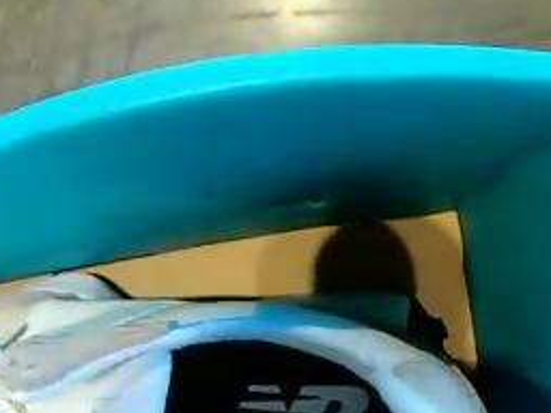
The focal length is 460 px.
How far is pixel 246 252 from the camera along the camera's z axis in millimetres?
211

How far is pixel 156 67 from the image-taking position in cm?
115.8

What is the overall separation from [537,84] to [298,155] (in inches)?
2.40

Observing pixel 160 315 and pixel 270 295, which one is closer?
pixel 160 315

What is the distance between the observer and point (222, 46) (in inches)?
45.33

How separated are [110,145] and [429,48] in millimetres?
70

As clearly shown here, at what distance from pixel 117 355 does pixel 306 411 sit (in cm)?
7.6

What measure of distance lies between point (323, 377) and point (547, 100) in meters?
0.117

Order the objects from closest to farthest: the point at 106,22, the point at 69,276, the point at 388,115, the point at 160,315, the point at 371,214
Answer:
the point at 388,115
the point at 160,315
the point at 371,214
the point at 69,276
the point at 106,22

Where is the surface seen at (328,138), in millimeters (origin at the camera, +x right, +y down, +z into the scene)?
(12, -16, 109)

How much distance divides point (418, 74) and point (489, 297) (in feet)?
0.410

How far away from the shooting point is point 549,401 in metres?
0.119

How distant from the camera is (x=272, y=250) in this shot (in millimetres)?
210

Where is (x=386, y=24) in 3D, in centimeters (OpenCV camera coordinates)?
(25.8, -49.0, 112.4)

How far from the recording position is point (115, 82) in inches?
3.45

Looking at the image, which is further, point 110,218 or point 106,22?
point 106,22

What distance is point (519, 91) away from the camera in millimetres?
83

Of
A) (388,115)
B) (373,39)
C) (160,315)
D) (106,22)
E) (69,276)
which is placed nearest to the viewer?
(388,115)

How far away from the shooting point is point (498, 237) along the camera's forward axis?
0.509 ft

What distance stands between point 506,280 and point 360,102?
4.05 inches

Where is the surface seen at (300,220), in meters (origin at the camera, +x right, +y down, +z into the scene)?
(0.011, 0.006, 0.192)

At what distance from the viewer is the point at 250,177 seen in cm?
13.1
